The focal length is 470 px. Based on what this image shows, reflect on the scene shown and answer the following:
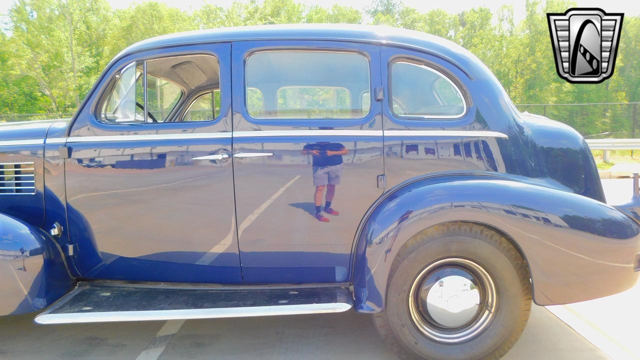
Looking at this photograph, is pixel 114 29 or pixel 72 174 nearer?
pixel 72 174

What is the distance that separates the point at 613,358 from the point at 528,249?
3.28 ft

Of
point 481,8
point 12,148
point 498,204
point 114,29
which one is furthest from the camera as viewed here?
point 481,8

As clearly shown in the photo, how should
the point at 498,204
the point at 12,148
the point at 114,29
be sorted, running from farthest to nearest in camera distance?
the point at 114,29
the point at 12,148
the point at 498,204

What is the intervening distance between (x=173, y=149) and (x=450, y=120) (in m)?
1.73

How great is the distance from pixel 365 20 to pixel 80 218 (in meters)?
52.3

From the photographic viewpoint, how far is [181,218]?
2.94m

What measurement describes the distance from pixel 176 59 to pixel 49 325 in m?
2.20

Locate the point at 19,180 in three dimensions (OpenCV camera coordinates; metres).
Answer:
(-1.99, 0.00, 3.09)

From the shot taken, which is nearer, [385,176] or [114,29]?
[385,176]

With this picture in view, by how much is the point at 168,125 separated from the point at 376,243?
1503mm

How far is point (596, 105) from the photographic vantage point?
15398 mm

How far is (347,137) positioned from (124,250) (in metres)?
1.62

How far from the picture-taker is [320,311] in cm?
263

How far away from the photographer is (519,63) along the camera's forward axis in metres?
32.5

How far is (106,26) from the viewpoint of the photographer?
35.6m

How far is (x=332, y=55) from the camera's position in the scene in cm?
296

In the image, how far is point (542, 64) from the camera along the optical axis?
31578 millimetres

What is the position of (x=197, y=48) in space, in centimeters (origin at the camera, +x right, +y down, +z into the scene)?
(-79, -84, 300)

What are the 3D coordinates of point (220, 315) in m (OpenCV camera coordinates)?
(-0.57, 0.78, 2.66)

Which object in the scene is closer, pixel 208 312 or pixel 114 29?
pixel 208 312

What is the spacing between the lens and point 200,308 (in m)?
2.72

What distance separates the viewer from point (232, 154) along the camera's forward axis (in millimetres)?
2869
